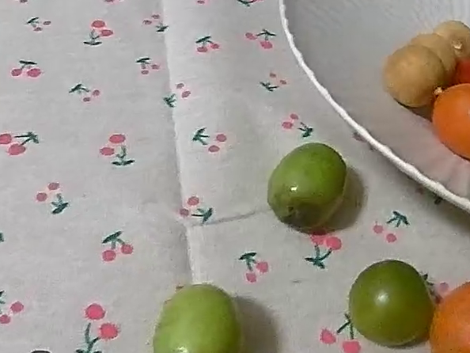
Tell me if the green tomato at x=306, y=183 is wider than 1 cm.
Yes.

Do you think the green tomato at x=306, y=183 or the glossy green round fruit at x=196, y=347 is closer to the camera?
The glossy green round fruit, it seems.

